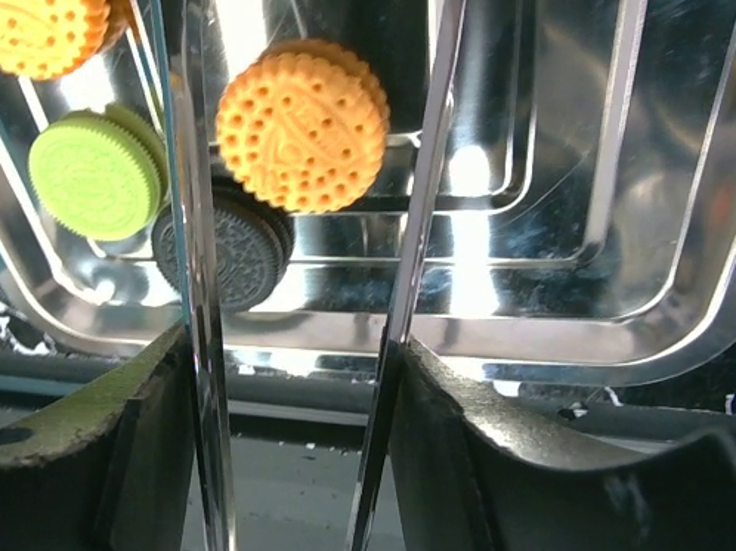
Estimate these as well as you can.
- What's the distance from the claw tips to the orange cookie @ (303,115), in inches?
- 2.3 inches
